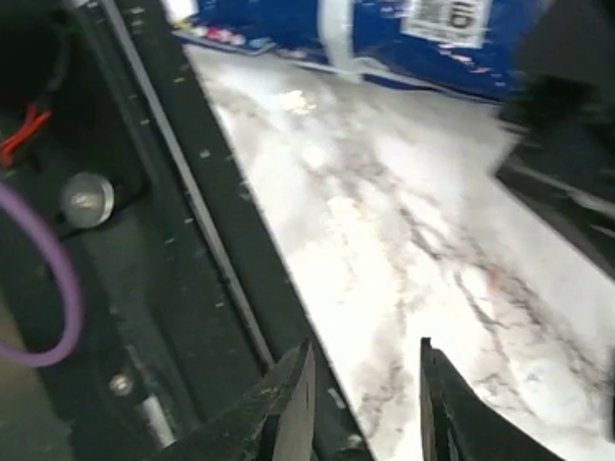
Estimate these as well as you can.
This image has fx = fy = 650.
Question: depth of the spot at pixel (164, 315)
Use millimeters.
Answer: 355

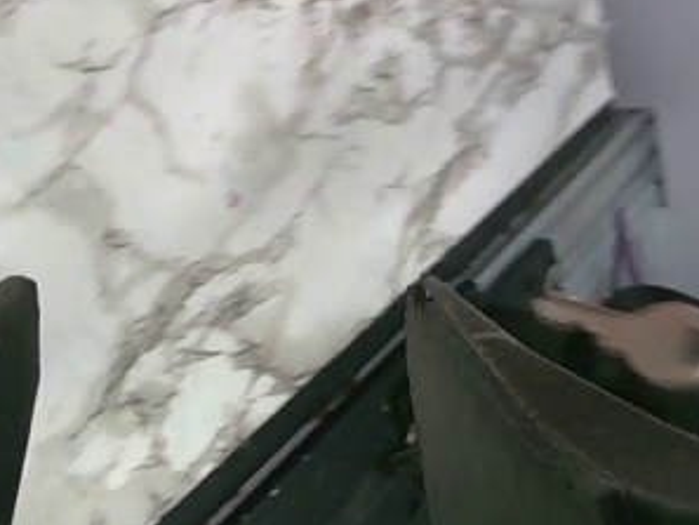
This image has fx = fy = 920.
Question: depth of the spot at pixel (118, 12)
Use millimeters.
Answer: 356

